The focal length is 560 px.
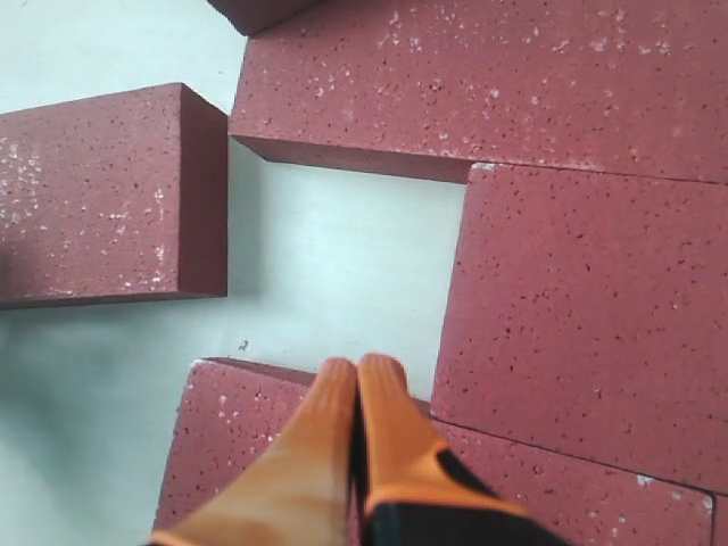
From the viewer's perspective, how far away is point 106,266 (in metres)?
0.31

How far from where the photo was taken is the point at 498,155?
0.26 meters

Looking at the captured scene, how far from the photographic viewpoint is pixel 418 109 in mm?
272

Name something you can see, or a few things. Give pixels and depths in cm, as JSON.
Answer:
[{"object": "loose brick", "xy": [104, 193], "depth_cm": 31.9}, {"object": "laid brick", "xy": [592, 320], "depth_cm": 23.4}]

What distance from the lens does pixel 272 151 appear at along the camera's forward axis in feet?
1.03

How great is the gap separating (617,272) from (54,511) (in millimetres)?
366

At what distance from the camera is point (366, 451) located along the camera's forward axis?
8.9cm

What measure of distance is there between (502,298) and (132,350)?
243 millimetres

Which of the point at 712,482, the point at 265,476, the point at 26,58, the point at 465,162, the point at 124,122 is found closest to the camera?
the point at 265,476

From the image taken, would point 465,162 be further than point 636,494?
Yes

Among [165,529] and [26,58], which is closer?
[165,529]

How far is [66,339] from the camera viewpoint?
380 mm

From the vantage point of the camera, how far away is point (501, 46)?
0.26 metres

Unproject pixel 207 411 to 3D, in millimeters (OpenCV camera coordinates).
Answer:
(-78, 82, 283)

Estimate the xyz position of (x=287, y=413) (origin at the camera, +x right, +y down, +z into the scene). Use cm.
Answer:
(-3.6, 7.9, 27.0)

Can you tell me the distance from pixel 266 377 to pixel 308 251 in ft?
0.27

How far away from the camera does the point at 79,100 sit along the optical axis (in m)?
0.34

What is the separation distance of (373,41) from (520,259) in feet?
0.44
